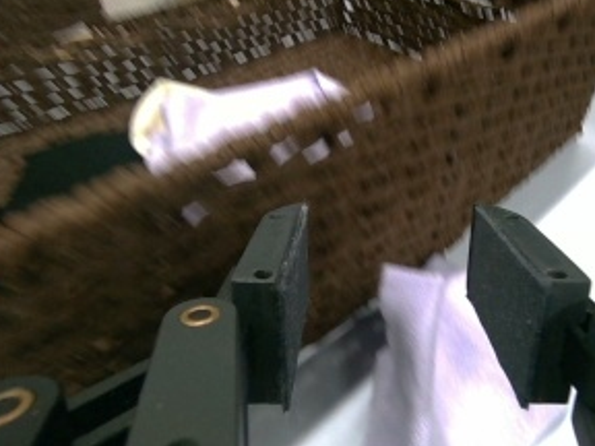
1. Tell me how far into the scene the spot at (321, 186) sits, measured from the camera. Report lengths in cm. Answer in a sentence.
Along the camera's viewing axis, the spot at (321, 186) is 14.2 centimeters out.
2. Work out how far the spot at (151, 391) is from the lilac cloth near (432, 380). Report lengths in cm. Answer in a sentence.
The segment joining the spot at (151, 391) and the lilac cloth near (432, 380) has a length of 14.3 centimeters.
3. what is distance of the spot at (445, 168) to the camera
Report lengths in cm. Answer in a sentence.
The camera is separated from the spot at (445, 168) by 19.3 centimeters.
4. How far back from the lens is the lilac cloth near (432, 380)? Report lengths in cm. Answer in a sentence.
The lilac cloth near (432, 380) sits 17.2 centimeters from the camera.
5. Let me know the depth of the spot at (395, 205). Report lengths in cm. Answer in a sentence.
The spot at (395, 205) sits 18.0 centimeters from the camera.
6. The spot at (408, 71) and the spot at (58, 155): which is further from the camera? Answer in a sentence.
Of the spot at (408, 71) and the spot at (58, 155), the one farther from the camera is the spot at (58, 155).
